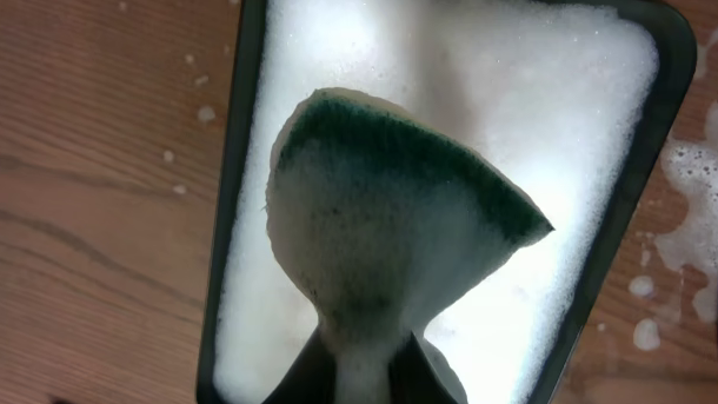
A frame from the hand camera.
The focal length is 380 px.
1. Tell me the distance between the camera and pixel (183,302). Roughly is fine. Tell me briefly.
264 millimetres from the camera.
2. Distance from camera to pixel (44,310): does it exceed 420 millimetres? Reply YES or NO.
NO.
3. Pick the nearer of pixel (94,227) and pixel (464,41). Tell me briefly.
pixel (464,41)
